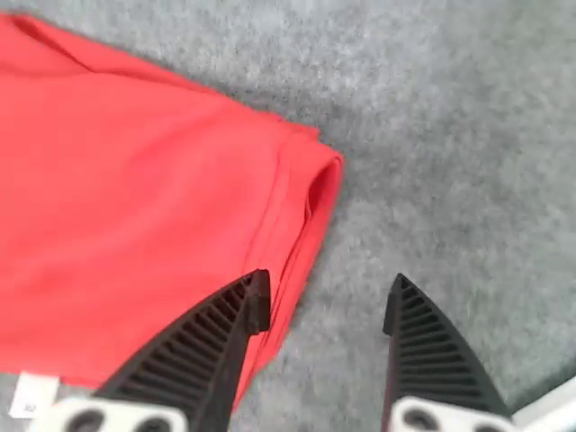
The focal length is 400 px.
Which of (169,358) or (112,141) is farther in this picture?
(112,141)

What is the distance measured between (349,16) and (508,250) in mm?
145

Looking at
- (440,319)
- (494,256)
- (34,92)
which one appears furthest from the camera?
(494,256)

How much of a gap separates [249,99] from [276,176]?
4.2 cm

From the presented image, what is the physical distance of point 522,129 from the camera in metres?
0.208

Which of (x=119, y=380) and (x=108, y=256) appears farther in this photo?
(x=108, y=256)

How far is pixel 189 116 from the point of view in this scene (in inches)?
7.41

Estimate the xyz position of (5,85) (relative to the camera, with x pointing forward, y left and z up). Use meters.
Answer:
(0.187, 0.135, 0.060)

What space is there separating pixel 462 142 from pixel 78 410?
19.6 centimetres

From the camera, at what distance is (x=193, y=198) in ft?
0.645

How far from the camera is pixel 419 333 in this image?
101 millimetres

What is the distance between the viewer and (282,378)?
215 millimetres

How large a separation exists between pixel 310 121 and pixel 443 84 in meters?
0.069

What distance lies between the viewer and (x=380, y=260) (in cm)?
21.1

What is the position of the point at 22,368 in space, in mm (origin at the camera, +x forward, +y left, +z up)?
(201, 136, -76)

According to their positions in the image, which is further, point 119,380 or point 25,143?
point 25,143

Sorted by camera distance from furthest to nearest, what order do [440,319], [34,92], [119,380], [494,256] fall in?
[494,256] > [34,92] > [440,319] > [119,380]

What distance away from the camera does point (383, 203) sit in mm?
208

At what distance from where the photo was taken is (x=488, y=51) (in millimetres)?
203

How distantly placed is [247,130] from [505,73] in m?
0.133

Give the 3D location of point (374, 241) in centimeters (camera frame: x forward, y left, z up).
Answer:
(21.0, -4.0, -1.3)

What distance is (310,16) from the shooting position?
0.197 m

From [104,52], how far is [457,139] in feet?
0.577
